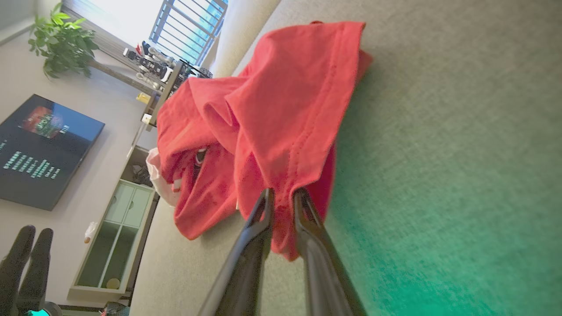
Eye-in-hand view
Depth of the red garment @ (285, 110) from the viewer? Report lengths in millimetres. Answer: 109
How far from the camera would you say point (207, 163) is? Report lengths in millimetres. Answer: 197
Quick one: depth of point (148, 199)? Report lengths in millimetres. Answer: 2205
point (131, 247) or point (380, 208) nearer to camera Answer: point (380, 208)
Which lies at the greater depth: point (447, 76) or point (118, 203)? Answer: point (118, 203)
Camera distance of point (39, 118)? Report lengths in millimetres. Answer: 2134
